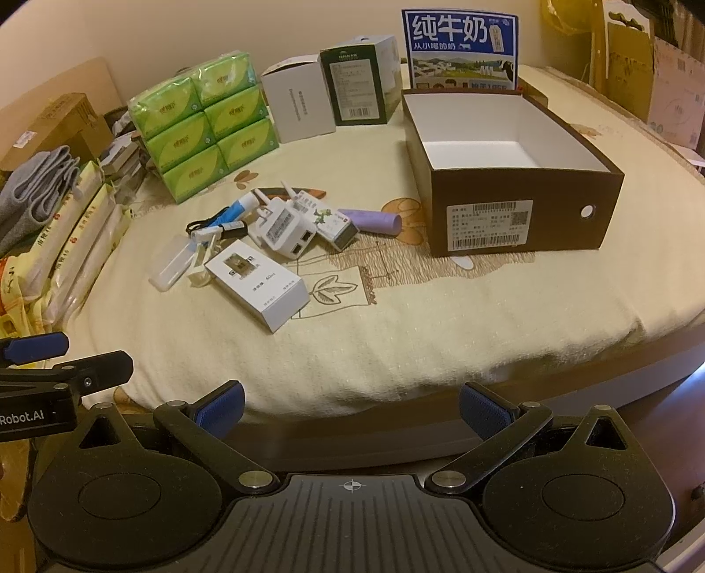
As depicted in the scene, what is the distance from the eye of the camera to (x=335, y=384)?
315 mm

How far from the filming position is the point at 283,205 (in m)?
0.418

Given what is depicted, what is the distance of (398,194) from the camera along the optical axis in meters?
0.484

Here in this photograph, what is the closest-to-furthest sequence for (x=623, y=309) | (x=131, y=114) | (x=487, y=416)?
(x=487, y=416) < (x=623, y=309) < (x=131, y=114)

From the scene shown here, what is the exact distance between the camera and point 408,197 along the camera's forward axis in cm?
47.5

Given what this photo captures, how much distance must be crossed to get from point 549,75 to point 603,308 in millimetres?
1267

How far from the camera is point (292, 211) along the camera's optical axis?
403 mm

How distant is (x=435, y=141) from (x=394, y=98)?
10.00 inches

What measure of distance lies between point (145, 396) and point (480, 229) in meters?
0.441

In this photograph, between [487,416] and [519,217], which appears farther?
[519,217]

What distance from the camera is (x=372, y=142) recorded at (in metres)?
0.620

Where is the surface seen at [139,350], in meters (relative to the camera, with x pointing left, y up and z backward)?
(0.282, -0.059, -0.370)

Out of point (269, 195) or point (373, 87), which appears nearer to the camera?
point (269, 195)

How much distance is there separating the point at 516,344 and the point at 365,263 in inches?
7.83

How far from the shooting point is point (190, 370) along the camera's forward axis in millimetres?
342

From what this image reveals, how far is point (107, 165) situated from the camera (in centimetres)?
61.7

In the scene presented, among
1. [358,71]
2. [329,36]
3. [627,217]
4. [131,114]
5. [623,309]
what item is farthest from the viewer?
[329,36]

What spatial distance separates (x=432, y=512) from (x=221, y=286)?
0.417m

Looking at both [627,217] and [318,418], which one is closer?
[318,418]

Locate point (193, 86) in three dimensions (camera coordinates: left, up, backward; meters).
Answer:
(0.310, 0.427, -0.484)

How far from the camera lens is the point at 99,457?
5.1cm

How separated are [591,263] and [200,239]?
0.529 metres

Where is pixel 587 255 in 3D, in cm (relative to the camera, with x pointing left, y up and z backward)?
(-30.7, 6.5, -34.6)
